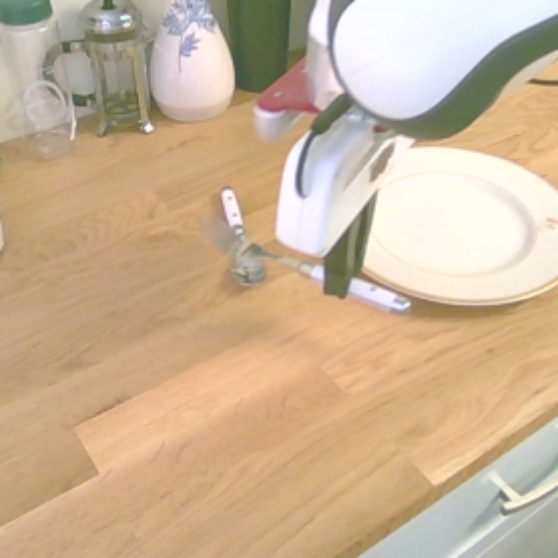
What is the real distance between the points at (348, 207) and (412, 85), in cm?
18.3
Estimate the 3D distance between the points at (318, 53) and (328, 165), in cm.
7.6
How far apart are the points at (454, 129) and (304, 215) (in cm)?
14.6
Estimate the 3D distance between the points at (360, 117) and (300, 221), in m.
0.08
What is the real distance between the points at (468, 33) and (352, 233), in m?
0.27
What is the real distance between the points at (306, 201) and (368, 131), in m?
0.07
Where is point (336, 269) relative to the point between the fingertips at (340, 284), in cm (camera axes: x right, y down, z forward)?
-0.6, -1.4, -2.5
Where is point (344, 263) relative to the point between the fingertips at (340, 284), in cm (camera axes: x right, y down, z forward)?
0.0, -1.9, -3.5
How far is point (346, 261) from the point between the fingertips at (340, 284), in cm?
4.3
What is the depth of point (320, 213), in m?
0.50
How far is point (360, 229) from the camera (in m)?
0.62
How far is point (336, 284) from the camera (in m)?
0.64
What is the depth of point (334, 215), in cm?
52.0
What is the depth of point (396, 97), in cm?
37.7
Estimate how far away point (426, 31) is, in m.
0.36
